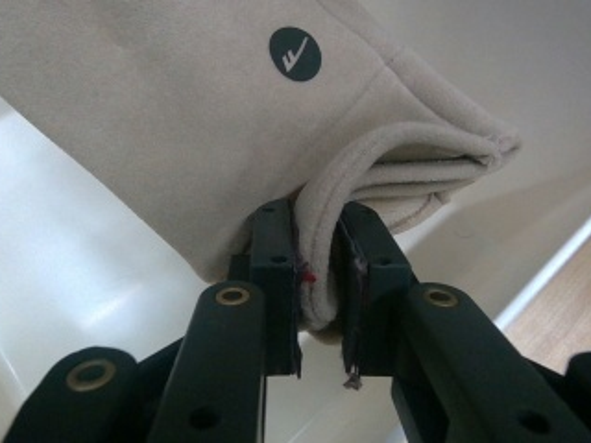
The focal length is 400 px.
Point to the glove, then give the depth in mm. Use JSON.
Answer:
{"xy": [163, 111], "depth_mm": 110}

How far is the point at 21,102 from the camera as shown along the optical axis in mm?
98

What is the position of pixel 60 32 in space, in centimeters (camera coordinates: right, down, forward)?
(-5.9, -4.8, 9.8)

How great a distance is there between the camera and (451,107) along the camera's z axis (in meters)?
0.133

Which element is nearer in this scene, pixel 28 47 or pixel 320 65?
pixel 28 47

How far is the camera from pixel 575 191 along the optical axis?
0.214 m

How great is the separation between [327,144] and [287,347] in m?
0.068

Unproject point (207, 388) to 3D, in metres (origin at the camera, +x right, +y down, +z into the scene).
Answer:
(-0.011, 0.022, 0.051)

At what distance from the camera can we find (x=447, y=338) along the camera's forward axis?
0.204ft

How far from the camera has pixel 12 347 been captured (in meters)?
0.158

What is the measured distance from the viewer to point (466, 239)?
0.648ft

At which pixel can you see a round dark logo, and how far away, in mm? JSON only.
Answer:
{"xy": [296, 52], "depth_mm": 130}

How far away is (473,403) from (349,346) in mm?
35

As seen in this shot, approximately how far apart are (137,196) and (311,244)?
0.175 feet

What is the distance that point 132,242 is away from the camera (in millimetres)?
181

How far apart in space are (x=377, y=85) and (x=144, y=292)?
12.6 cm

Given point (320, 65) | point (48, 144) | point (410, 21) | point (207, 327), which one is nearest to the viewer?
point (207, 327)

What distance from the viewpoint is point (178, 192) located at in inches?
4.44

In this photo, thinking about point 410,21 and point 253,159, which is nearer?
point 253,159
